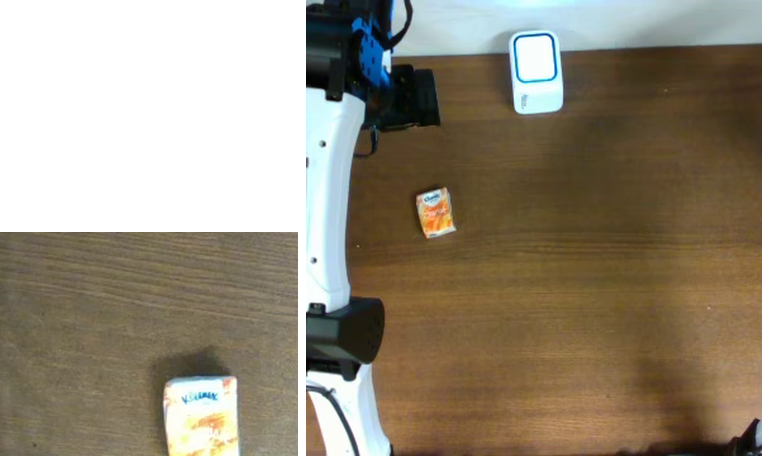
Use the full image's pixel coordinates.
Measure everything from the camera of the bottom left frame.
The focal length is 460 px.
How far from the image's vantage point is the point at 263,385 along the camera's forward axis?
0.364 m

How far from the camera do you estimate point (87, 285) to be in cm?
37.8

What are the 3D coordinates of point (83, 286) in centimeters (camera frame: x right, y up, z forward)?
(-5.2, 4.5, 37.8)

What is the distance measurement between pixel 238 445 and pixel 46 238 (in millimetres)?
225

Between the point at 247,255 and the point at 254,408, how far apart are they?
121 millimetres

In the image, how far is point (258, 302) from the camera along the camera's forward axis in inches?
14.41

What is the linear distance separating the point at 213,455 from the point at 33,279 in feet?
0.652

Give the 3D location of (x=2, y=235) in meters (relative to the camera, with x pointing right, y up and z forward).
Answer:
(-0.117, 0.086, 0.384)

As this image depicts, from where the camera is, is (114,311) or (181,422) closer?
(181,422)

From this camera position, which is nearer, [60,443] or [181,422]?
[181,422]

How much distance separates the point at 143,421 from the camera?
37.1 centimetres

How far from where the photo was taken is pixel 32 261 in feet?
1.253

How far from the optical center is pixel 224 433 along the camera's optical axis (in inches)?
13.33

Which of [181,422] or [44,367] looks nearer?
[181,422]

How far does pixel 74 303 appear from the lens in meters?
0.378

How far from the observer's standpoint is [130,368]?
1.224 ft

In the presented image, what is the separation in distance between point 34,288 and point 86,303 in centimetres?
4.3
